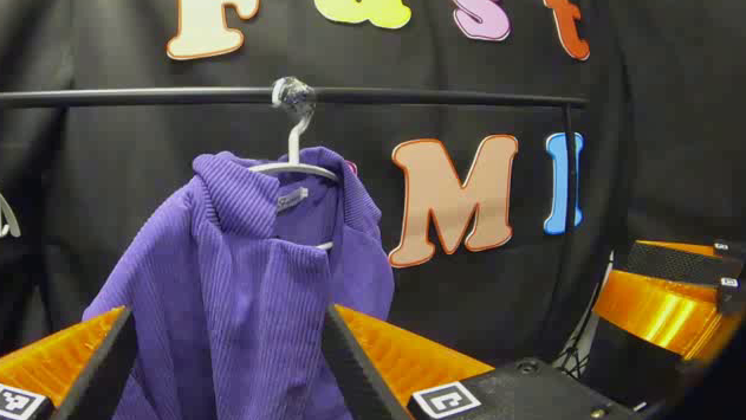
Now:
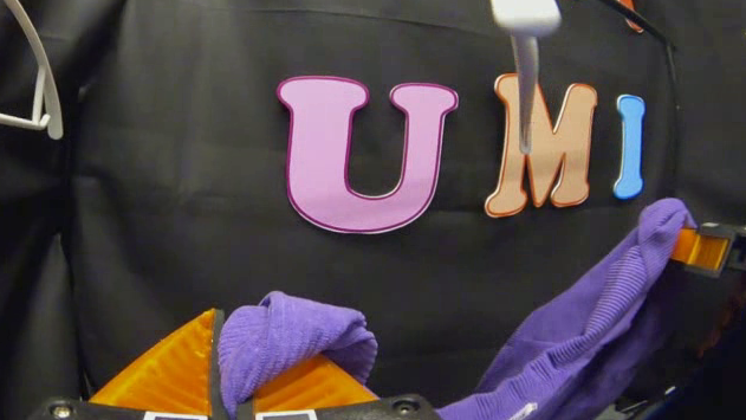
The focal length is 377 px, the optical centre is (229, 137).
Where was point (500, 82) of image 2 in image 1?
[399, 150]
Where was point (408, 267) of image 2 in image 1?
hidden
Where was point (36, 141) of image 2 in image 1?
hidden
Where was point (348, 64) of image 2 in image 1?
[259, 144]
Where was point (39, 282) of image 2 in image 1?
[25, 325]
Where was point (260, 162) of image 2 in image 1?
hidden
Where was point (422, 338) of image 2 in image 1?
hidden
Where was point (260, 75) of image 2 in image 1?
[184, 159]
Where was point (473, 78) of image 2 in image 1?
[374, 148]
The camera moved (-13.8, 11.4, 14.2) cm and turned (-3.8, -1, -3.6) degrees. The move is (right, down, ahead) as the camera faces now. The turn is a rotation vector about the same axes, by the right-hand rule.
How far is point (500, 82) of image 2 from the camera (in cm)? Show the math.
In image 1: (399, 150)
Lens distortion: too large to triangulate
Depth ≈ 54.7 cm
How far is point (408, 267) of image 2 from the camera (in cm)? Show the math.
In image 1: hidden, so can't triangulate
Depth ≈ 57.3 cm
